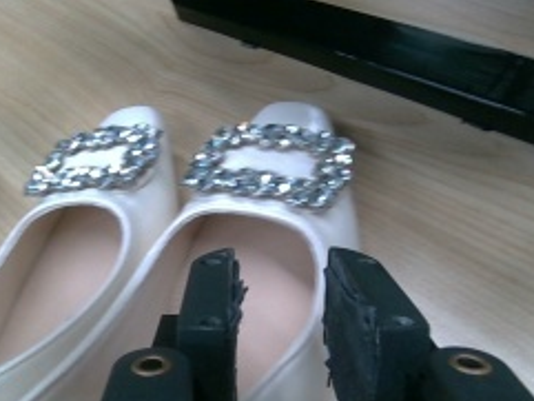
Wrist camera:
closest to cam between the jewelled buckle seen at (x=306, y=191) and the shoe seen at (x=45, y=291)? jewelled buckle
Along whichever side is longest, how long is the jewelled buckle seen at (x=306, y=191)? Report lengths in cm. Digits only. 5.6
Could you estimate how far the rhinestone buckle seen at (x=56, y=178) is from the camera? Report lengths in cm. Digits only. 19.6
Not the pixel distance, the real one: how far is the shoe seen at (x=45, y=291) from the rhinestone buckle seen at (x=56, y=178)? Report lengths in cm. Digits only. 5.4
